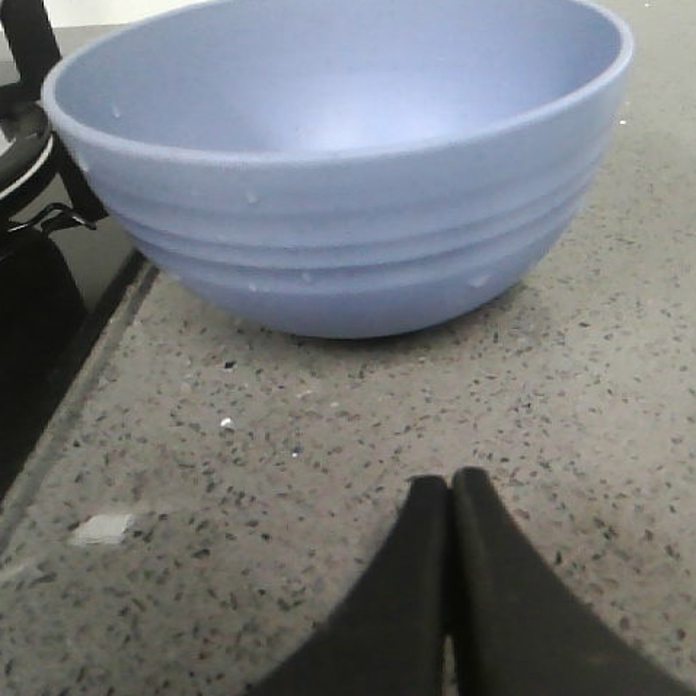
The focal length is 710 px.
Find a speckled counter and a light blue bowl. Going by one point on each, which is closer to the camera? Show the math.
Speckled counter: at (637, 436), depth ≈ 17.4 cm
Light blue bowl: at (347, 172), depth ≈ 13.2 cm
Compare the depths: 13.2 < 17.4
Closer to the camera: light blue bowl
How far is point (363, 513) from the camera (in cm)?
15.9
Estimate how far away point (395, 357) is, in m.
0.20
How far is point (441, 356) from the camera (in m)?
0.20
